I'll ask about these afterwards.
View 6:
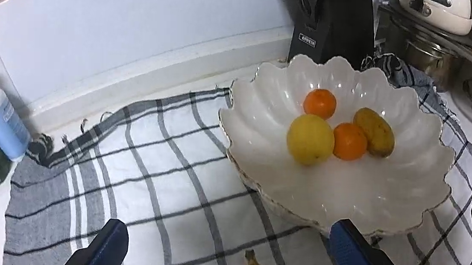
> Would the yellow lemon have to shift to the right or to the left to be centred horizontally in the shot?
Left.
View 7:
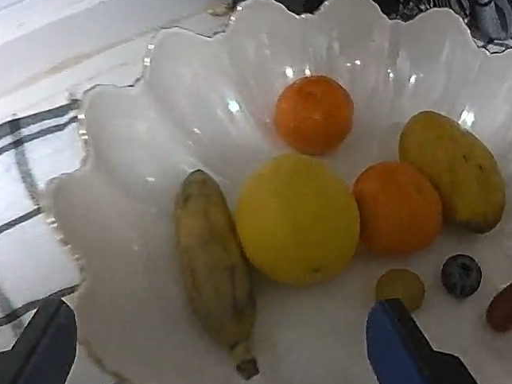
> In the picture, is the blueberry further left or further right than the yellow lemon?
Right.
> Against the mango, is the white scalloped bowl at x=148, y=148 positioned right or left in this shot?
Left.
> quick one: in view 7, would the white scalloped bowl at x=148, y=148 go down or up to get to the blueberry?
Down.
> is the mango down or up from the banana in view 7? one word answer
Up.
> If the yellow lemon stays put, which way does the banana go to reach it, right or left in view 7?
Right.
